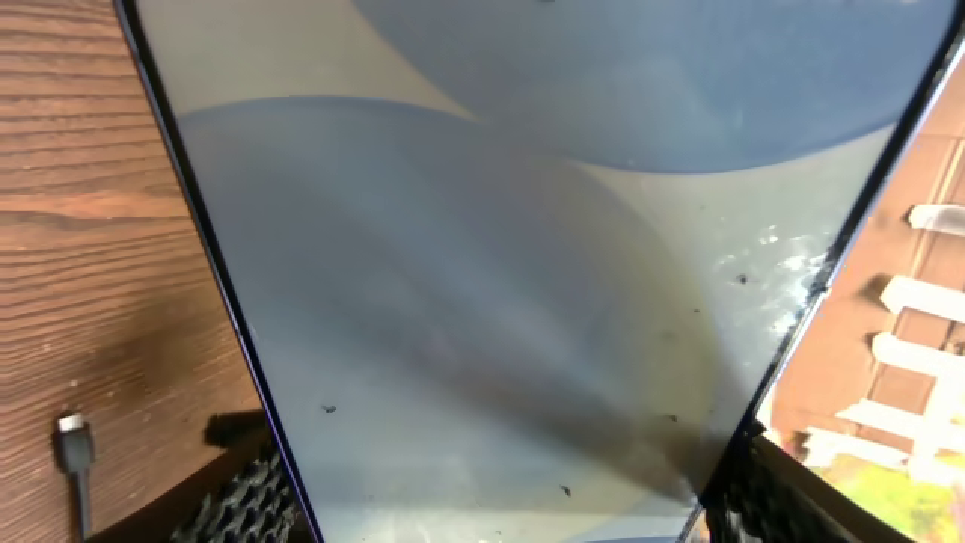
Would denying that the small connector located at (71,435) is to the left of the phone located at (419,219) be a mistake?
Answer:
yes
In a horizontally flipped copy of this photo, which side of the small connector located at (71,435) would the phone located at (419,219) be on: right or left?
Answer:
left
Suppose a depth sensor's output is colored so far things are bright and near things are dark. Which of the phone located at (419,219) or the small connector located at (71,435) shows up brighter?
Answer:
the small connector
